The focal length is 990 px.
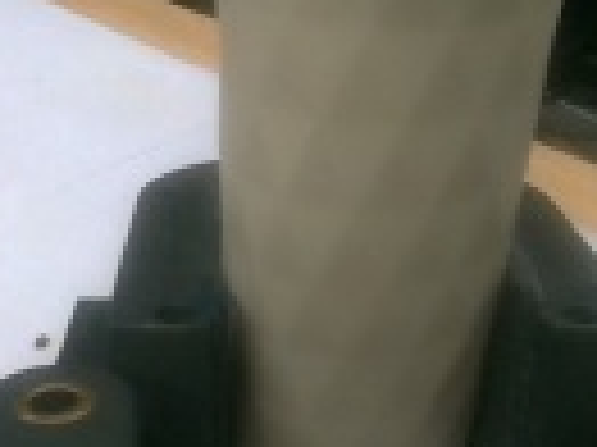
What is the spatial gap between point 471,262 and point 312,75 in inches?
0.83

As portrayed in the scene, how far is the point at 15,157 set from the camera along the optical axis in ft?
1.664

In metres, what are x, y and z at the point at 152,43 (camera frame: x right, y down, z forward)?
(-0.101, -0.125, 0.682)

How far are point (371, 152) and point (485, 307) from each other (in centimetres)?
2.0

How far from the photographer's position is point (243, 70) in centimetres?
7.4

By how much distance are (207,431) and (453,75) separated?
3.4 cm

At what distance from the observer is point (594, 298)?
0.081m

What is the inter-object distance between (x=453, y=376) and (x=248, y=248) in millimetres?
21

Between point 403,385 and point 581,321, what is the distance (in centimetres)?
1.5

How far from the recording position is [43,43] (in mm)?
631

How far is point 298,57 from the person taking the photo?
70 millimetres

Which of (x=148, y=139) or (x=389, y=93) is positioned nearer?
(x=389, y=93)

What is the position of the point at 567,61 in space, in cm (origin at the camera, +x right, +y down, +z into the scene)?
(56.4, -34.2, 211.3)

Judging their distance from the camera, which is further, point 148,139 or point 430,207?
point 148,139

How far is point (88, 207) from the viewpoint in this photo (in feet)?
1.551

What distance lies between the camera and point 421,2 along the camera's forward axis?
0.067m

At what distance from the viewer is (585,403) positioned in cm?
7.8

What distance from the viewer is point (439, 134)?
0.072 meters

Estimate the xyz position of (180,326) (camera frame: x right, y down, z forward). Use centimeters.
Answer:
(-0.9, 0.8, 7.7)

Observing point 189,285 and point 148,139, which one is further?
point 148,139
